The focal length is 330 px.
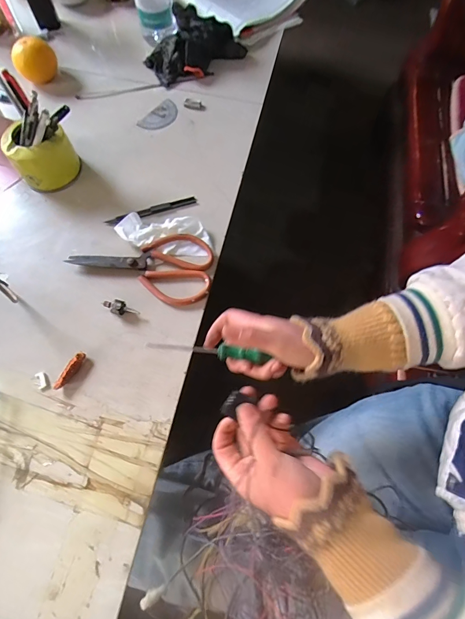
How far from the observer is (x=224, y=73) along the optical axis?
0.609m

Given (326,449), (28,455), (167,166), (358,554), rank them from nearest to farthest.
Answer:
(358,554)
(28,455)
(326,449)
(167,166)

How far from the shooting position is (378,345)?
0.320 meters

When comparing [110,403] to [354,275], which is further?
[354,275]

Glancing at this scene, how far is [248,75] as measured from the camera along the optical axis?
625mm

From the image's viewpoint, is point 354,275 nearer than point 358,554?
No

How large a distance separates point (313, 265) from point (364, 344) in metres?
0.757

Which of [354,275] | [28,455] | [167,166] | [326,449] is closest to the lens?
[28,455]

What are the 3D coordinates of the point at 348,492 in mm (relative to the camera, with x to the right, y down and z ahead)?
(94, 149, 271)

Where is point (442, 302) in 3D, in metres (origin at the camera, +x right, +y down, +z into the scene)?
(0.200, -0.006, 0.316)

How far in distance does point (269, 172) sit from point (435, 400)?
70.7 centimetres

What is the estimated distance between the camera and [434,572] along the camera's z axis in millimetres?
252

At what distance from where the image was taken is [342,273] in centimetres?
103.0

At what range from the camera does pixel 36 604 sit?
1.123ft

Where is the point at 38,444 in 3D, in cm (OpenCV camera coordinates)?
(-22.9, 16.0, 39.3)

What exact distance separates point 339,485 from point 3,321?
1.459 feet

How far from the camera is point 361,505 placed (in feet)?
0.913

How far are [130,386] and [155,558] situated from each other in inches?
9.93

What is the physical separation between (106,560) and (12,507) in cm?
12.0

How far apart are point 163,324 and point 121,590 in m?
0.294

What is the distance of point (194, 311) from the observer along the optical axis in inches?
17.95

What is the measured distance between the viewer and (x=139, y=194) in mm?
516

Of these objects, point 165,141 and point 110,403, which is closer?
point 110,403
